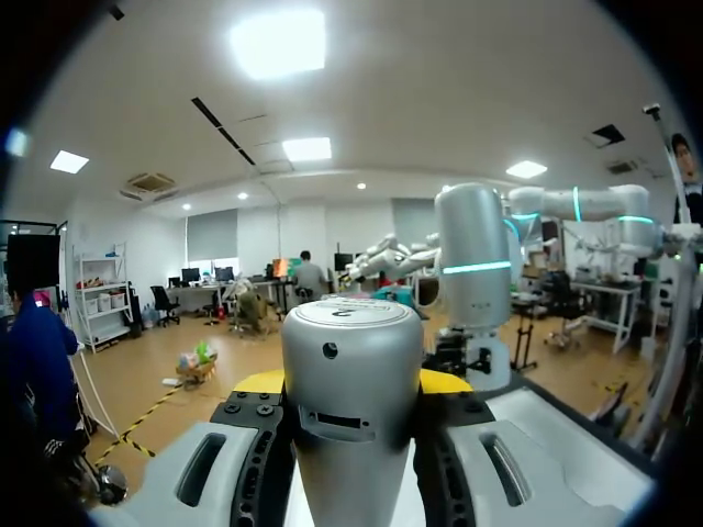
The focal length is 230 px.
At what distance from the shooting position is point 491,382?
9.68 inches

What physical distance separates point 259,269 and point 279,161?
2.39 m

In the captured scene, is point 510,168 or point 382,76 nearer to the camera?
point 382,76

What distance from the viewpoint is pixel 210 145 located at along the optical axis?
6.902 feet

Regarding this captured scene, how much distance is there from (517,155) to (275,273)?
487.6 cm

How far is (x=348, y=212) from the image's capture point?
189.02 inches

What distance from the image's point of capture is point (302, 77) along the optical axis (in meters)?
1.37

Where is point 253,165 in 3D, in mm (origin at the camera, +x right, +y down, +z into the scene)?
(-1565, -1609, 2991)

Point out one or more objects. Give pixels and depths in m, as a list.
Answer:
- silver cylindrical probe [352, 449]: 0.063 m

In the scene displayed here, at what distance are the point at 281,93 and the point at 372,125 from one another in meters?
1.14

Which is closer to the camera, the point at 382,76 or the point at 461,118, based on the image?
the point at 382,76

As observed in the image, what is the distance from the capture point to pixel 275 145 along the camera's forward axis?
2525 mm

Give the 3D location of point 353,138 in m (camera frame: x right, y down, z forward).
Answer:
(-0.051, -1.678, 2.592)

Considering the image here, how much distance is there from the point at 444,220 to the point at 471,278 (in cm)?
8.5

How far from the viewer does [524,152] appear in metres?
2.42

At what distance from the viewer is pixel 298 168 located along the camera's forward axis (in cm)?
338.8

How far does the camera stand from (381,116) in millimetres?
2099

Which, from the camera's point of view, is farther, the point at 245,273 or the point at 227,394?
the point at 245,273
